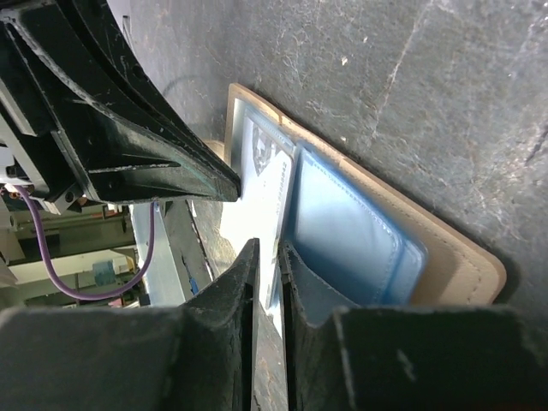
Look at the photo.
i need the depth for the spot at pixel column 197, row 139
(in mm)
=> 180
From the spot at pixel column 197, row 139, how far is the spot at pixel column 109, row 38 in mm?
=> 63
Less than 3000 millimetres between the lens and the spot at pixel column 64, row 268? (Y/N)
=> N
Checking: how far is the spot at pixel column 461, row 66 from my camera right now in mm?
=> 78
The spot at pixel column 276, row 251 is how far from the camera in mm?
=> 157
